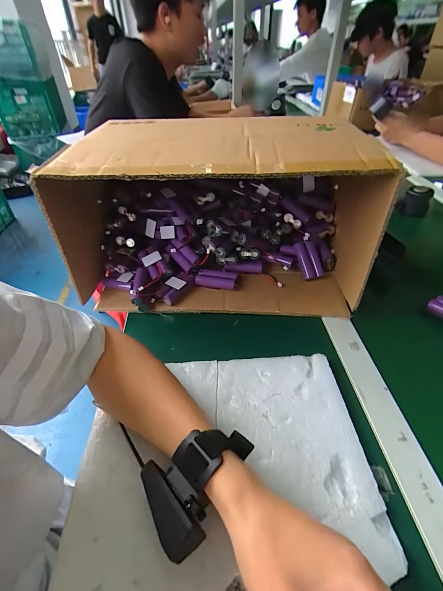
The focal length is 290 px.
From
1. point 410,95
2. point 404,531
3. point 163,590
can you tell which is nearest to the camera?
point 163,590

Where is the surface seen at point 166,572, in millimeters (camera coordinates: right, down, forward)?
(-43, 217, 228)

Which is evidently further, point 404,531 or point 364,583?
point 404,531

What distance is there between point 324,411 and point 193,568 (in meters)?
0.19

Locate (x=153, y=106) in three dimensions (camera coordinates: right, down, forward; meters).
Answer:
(-0.198, -0.554, 0.855)

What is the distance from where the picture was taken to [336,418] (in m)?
0.32

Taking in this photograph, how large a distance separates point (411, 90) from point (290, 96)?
37.71 inches

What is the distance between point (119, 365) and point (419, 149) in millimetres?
1201

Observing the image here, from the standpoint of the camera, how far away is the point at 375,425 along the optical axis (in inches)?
12.66

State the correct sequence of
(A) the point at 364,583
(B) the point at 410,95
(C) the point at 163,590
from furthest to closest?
(B) the point at 410,95
(C) the point at 163,590
(A) the point at 364,583

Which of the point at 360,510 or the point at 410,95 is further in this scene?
the point at 410,95

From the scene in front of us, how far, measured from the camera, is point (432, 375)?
42.5cm

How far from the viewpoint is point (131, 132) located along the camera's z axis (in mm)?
485

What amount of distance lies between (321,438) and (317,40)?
2.77 meters

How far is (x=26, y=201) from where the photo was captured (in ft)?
7.35

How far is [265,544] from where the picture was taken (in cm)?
18.3

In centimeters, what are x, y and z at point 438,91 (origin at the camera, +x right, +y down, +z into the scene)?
(89.3, -83.8, 119.5)

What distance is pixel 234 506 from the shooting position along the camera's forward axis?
203 millimetres

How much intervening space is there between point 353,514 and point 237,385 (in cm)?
15.9

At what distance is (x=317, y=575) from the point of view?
0.17m

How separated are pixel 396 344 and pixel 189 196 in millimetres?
411

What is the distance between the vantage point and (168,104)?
34.46 inches

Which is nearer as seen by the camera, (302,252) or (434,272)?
(302,252)
